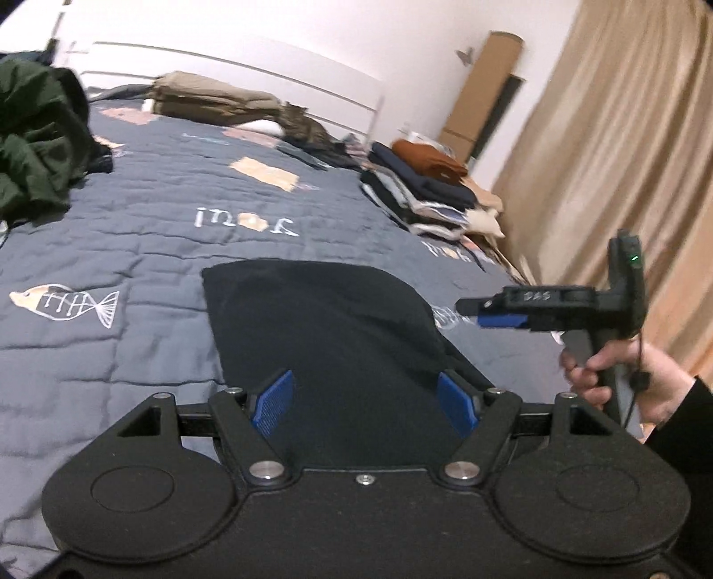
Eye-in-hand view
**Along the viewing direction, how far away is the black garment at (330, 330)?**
0.322 m

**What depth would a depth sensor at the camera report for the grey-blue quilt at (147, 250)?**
0.377 m

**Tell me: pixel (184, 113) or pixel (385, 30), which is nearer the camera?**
Pixel (184, 113)

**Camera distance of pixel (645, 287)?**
0.210 m

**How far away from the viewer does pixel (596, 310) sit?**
0.230 m

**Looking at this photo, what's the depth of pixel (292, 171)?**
1.027 m

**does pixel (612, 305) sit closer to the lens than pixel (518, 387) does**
Yes

